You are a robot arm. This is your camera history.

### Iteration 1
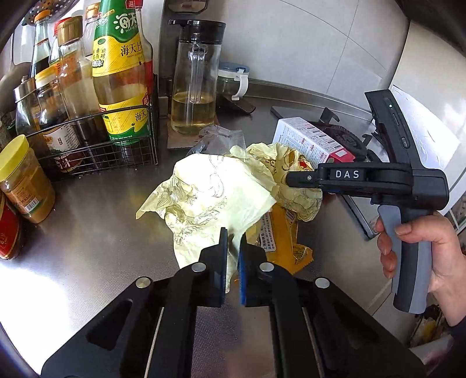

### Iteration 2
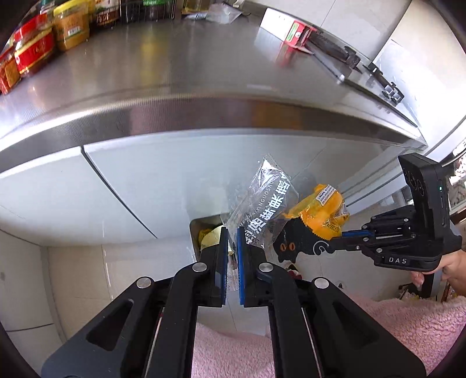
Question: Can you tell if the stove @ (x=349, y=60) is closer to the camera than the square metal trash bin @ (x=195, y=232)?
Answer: Yes.

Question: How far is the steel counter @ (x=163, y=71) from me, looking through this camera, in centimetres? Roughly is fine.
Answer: Roughly 13 cm.

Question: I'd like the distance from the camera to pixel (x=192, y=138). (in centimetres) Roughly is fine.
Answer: Roughly 20 cm.

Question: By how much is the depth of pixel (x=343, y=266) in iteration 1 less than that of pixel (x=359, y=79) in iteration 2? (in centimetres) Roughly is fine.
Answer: 10 cm.

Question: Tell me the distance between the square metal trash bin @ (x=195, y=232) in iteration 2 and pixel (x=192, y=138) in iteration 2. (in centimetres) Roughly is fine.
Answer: Roughly 41 cm.

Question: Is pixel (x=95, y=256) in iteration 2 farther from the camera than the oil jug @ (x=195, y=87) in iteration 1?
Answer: Yes.

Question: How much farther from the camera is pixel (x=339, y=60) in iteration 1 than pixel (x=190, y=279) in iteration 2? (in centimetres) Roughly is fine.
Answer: 38 cm.

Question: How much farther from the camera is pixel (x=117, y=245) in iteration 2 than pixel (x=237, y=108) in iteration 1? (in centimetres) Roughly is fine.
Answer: 34 cm.

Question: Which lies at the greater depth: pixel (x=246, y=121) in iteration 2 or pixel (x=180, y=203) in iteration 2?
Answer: Pixel (x=180, y=203) in iteration 2.

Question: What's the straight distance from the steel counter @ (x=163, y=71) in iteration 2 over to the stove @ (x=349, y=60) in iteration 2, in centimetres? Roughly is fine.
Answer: Roughly 47 cm.

